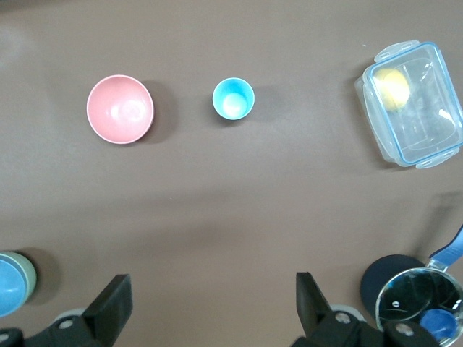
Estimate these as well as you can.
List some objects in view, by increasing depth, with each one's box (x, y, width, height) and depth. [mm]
1. yellow ball: [374, 69, 36, 42], 538 mm
2. clear plastic food container: [355, 40, 108, 128], 545 mm
3. light blue cup: [213, 77, 42, 43], 580 mm
4. light blue cup: [0, 252, 37, 65], 585 mm
5. pink bowl: [87, 75, 67, 69], 593 mm

